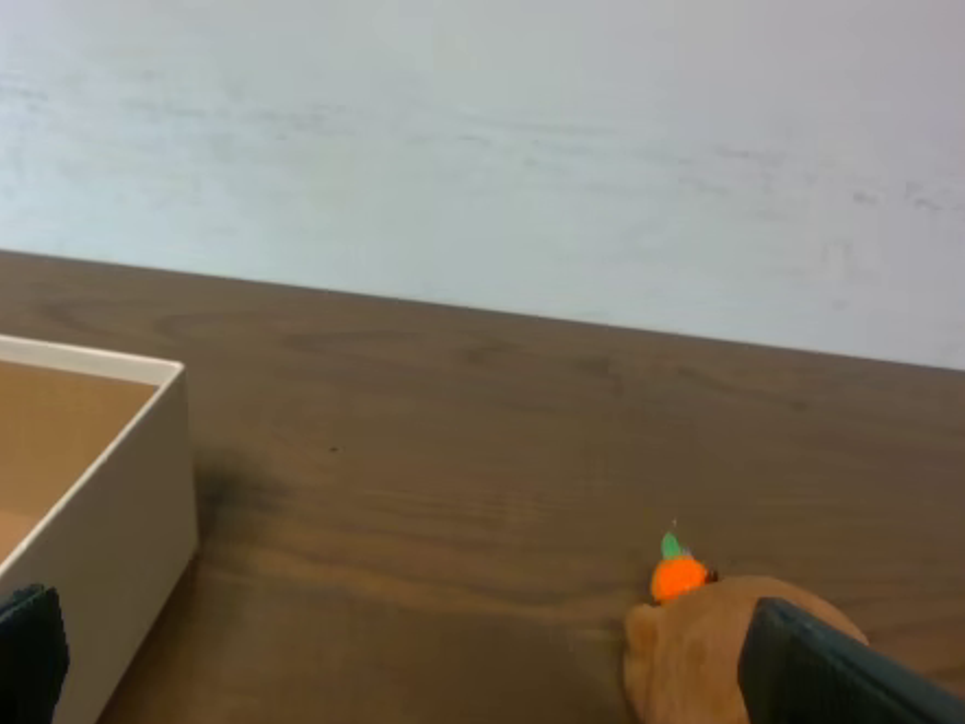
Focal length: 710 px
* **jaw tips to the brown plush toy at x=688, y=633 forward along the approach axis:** 4.5 in
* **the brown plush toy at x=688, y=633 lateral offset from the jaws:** Right 4.0 in
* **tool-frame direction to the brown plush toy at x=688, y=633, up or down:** Down
